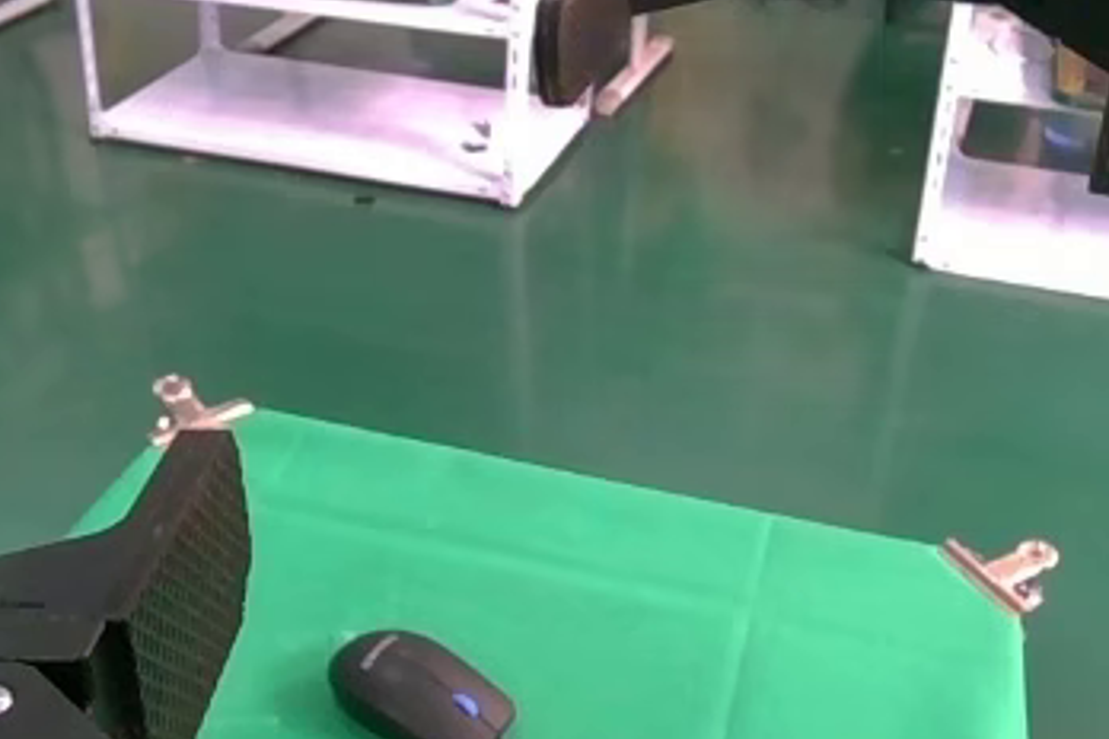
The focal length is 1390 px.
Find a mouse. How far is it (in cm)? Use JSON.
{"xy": [412, 692], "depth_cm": 72.4}
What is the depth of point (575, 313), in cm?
256.4
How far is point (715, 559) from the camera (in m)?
0.876
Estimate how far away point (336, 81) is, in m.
3.366
